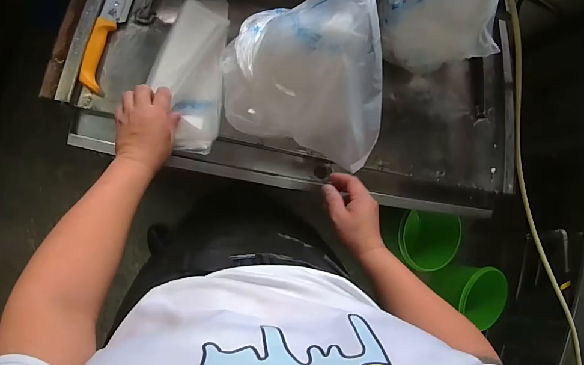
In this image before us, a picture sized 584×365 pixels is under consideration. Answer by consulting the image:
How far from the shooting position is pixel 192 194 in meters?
1.345

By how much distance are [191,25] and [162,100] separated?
0.531 feet

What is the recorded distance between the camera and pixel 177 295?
31.2 centimetres

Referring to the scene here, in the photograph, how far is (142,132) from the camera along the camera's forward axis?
0.502 m

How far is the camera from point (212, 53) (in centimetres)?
59.3

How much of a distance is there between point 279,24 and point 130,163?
278 millimetres

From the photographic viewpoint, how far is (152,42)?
59.5cm

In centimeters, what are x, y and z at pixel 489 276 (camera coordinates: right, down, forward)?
(83.5, 40.8, 136.8)

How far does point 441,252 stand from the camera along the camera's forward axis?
1.306m

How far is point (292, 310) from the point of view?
281 mm

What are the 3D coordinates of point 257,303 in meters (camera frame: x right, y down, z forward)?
(-0.026, 0.099, 0.291)

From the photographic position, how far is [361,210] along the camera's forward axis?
0.558 m

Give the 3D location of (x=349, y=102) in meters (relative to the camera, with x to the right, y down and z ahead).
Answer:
(0.056, -0.076, 0.350)

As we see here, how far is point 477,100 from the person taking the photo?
798mm

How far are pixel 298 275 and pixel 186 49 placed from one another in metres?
0.434
